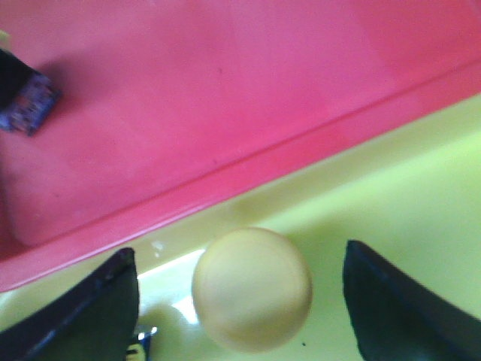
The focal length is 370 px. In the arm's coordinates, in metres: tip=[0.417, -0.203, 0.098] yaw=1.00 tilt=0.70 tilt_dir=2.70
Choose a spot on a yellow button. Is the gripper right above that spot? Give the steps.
Yellow button: at (252, 289)
Spot straight below the gripper: (247, 273)
Offset right in the image ≈ 0.002 m
Offset up in the image ≈ -0.005 m
Image right, in the arm's axes = (cos(yaw), sin(yaw)) = (cos(1.00), sin(1.00)) = (0.540, 0.841)
Image up, in the arm's axes = (-sin(yaw), cos(yaw)) = (-0.841, 0.540)
Move = offset right · image right + offset up · image up = 0.002 · (0.540, 0.841) + (-0.005) · (-0.841, 0.540) = (0.005, -0.001) m
New position = tip + move = (0.417, -0.203) + (0.005, -0.001) = (0.422, -0.204) m
Distance to move = √(0.005² + (-0.001)²) = 0.005 m
Lined up (within 0.02 m)? 0.005 < 0.02, so yes
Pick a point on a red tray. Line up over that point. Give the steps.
Red tray: at (189, 98)
Spot straight below the gripper: (247, 273)
Offset right in the image ≈ -0.039 m
Offset up in the image ≈ 0.105 m
Image right, in the arm's axes = (cos(yaw), sin(yaw)) = (cos(1.00), sin(1.00)) = (0.540, 0.841)
Image up, in the arm's axes = (-sin(yaw), cos(yaw)) = (-0.841, 0.540)
Move = offset right · image right + offset up · image up = -0.039 · (0.540, 0.841) + 0.105 · (-0.841, 0.540) = (-0.109, 0.024) m
New position = tip + move = (0.417, -0.203) + (-0.109, 0.024) = (0.308, -0.179) m
Distance to move = √((-0.109)² + 0.024²) = 0.112 m
Lined up before moving (within 0.02 m)? 0.112 ≥ 0.02, so no
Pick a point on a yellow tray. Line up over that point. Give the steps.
Yellow tray: at (406, 195)
Spot straight below the gripper: (247, 273)
Offset right in the image ≈ 0.076 m
Offset up in the image ≈ 0.042 m
Image right, in the arm's axes = (cos(yaw), sin(yaw)) = (cos(1.00), sin(1.00)) = (0.540, 0.841)
Image up, in the arm's axes = (-sin(yaw), cos(yaw)) = (-0.841, 0.540)
Move = offset right · image right + offset up · image up = 0.076 · (0.540, 0.841) + 0.042 · (-0.841, 0.540) = (0.006, 0.087) m
New position = tip + move = (0.417, -0.203) + (0.006, 0.087) = (0.423, -0.116) m
Distance to move = √(0.006² + 0.087²) = 0.087 m
Lined up before moving (within 0.02 m)? 0.087 ≥ 0.02, so no
